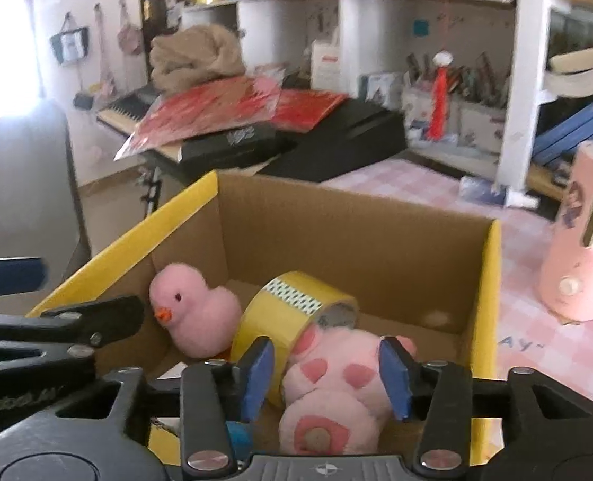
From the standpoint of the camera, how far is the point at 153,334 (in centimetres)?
29.8

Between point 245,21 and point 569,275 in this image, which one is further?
point 245,21

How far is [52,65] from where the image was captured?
1881mm

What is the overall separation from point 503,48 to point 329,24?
21.58 inches

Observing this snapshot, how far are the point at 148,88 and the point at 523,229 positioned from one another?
3.744 feet

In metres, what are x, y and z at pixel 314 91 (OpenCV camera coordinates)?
(0.034, -0.311, 0.784)

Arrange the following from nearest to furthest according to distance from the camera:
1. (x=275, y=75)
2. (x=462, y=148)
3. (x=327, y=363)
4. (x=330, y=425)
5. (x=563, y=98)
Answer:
(x=330, y=425)
(x=327, y=363)
(x=563, y=98)
(x=462, y=148)
(x=275, y=75)

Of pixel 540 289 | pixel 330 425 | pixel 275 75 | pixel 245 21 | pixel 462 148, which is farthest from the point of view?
pixel 245 21

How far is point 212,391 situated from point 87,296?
18.8cm

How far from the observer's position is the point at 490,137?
2.189 ft

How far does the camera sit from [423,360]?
300 millimetres

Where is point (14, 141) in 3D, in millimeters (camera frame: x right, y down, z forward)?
(-836, -296, 921)

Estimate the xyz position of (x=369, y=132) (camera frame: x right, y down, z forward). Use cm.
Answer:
(12.1, -18.4, 64.4)

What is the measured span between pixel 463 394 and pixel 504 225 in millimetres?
466

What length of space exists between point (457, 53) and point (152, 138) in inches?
27.26

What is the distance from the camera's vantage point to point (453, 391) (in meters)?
0.076

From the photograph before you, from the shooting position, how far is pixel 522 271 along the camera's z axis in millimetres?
390

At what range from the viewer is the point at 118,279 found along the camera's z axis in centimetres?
25.1

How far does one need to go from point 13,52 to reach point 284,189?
7.931 feet

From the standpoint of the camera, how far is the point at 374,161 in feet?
2.176

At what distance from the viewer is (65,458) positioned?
5.0 centimetres

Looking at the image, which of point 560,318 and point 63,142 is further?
point 63,142

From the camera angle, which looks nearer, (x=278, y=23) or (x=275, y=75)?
(x=275, y=75)
